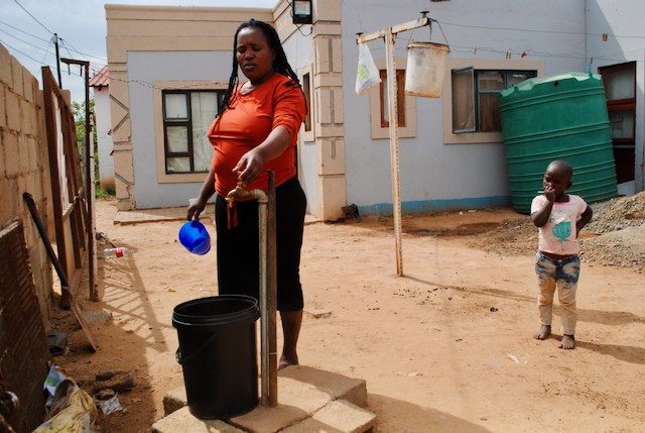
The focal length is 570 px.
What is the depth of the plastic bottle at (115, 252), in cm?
689.1
